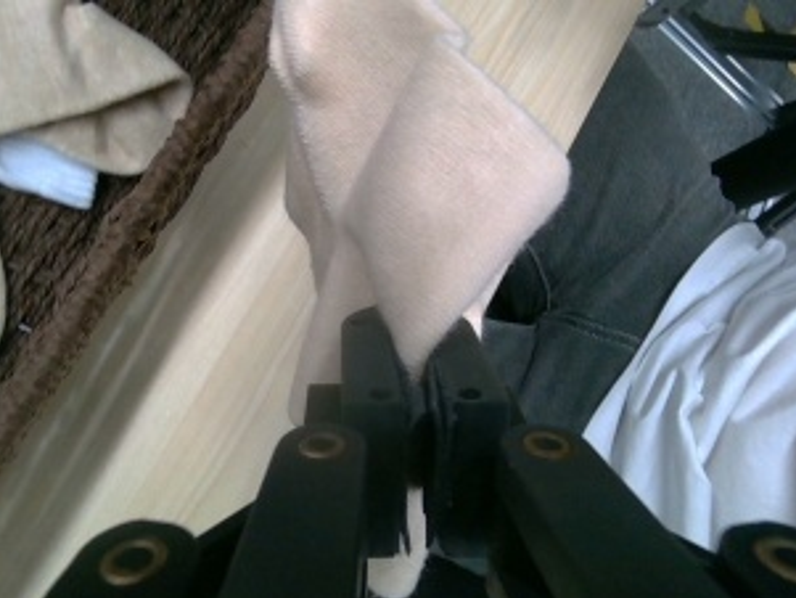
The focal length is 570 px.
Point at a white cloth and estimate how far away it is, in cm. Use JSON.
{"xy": [749, 424], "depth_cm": 33.5}
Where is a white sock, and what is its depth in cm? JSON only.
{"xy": [22, 162], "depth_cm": 22.0}
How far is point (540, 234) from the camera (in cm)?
44.6
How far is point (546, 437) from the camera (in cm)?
7.4
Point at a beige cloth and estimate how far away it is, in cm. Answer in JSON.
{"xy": [429, 170], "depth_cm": 9.7}
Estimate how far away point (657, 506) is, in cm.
36.2
